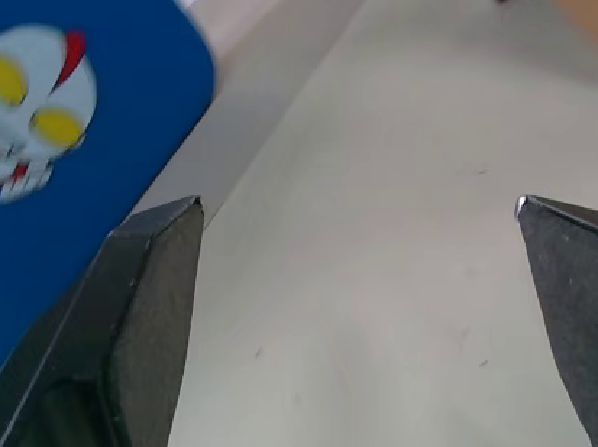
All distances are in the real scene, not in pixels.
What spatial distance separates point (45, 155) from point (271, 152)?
0.332ft

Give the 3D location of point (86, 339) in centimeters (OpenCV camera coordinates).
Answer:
(-2.3, 1.3, 6.4)

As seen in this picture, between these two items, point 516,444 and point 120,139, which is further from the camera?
point 120,139

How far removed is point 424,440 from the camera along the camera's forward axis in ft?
0.386

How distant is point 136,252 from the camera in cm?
7.5

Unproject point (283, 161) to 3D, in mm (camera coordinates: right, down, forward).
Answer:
(-6, -26, 234)

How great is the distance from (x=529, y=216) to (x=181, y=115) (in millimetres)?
229

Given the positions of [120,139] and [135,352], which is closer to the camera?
[135,352]

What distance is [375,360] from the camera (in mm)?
139

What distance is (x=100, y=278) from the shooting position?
7.1 centimetres

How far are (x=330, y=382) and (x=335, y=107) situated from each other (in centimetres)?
13.0

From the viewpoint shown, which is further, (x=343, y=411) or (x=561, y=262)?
(x=343, y=411)

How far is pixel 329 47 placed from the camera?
11.02 inches

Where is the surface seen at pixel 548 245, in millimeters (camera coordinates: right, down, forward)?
(41, 4, 93)

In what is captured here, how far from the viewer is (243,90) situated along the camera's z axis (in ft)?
1.018

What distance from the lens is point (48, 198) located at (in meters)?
0.258

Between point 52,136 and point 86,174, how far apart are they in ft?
0.074

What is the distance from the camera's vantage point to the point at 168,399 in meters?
0.082

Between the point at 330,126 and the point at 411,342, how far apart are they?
11.5cm

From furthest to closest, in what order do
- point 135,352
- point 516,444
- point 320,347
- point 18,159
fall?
point 18,159, point 320,347, point 516,444, point 135,352

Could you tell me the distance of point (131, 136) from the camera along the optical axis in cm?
28.0

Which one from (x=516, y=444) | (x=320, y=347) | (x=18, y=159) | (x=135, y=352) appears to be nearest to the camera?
(x=135, y=352)
